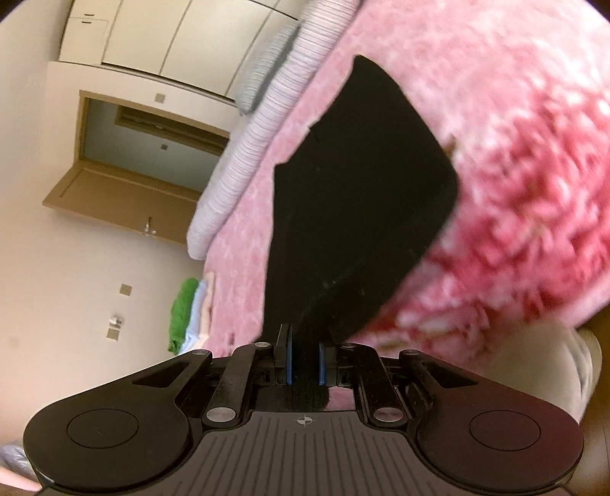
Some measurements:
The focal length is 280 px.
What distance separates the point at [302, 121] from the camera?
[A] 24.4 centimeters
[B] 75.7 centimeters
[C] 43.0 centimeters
B
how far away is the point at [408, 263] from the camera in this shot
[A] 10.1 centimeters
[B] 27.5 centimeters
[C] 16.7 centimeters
B
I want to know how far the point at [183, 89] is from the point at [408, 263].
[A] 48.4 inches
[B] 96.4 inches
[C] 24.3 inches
B
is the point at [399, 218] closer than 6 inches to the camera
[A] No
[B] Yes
A
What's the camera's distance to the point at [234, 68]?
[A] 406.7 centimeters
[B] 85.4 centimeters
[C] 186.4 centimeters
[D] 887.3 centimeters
C
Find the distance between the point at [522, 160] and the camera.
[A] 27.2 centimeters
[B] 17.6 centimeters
B
